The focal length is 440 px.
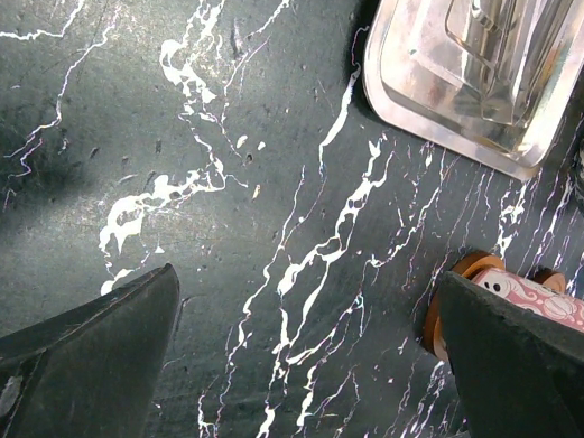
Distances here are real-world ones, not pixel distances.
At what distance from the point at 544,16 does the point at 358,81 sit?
177mm

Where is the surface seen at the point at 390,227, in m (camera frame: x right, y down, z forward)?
(0.069, 0.006, 0.306)

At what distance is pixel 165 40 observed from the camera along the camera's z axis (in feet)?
0.59

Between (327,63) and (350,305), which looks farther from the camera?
(350,305)

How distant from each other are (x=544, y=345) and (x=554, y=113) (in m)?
0.37

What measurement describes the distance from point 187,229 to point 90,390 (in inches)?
4.98

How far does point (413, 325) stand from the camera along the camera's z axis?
0.37 meters

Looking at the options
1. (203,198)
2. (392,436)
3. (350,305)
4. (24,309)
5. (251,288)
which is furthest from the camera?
(392,436)

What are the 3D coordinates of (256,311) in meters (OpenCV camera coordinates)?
(-0.021, 0.054, 0.259)

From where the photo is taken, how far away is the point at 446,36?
0.27 metres

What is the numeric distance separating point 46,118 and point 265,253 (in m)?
0.13

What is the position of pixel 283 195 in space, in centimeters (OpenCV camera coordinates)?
(-0.5, -1.3, 24.1)

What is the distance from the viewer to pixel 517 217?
41.7 centimetres

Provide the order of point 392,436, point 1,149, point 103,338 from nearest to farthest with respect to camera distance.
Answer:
point 103,338, point 1,149, point 392,436

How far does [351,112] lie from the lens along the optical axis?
0.25 metres

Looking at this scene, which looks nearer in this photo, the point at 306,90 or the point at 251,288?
the point at 306,90

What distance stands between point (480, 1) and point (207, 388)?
29.5cm

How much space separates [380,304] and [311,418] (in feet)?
0.33

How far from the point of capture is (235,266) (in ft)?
0.78

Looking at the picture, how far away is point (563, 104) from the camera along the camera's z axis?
37.7cm

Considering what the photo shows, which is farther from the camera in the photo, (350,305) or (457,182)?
(457,182)

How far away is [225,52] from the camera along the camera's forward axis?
19.5 cm

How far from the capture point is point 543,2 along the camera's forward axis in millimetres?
313
